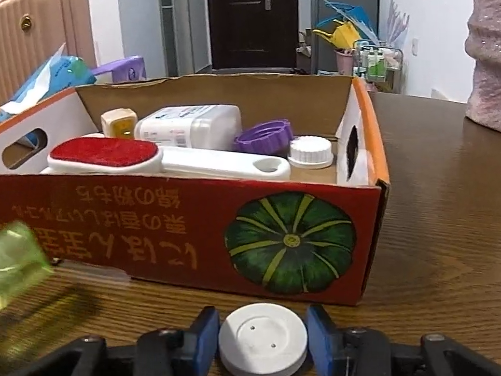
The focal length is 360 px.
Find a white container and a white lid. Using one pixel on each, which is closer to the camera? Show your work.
White container: pixel (209, 127), depth ~ 28.0 cm
White lid: pixel (263, 338), depth ~ 13.9 cm
Depths: 13.9 < 28.0
Answer: white lid
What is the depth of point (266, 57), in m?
4.311
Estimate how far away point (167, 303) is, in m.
0.184
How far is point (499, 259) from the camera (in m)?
0.200
